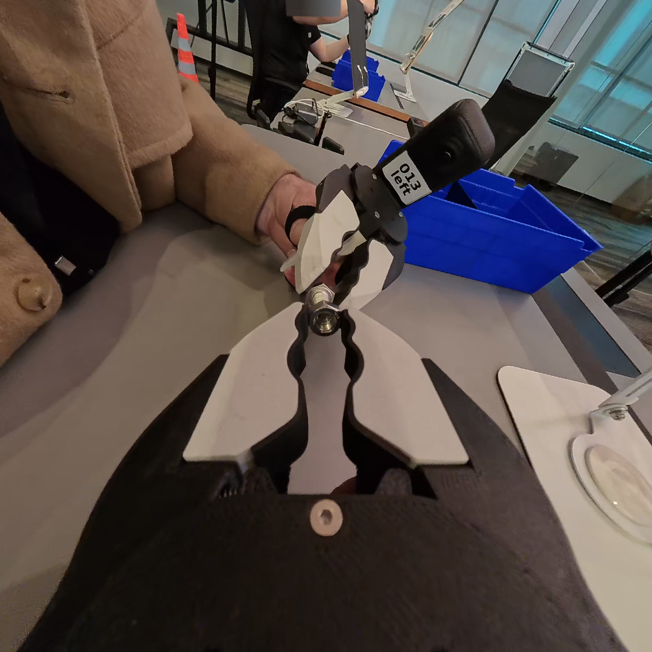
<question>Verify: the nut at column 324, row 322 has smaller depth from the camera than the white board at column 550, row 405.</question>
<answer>yep</answer>
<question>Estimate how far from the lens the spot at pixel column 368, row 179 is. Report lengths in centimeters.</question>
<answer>about 22.8 cm</answer>
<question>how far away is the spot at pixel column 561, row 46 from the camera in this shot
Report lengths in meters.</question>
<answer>about 3.518 m</answer>
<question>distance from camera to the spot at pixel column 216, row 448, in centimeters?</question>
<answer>about 6.5 cm</answer>
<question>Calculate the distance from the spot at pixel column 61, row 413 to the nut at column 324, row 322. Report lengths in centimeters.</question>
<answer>about 18.3 cm</answer>
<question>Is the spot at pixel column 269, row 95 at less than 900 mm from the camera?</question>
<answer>nope</answer>
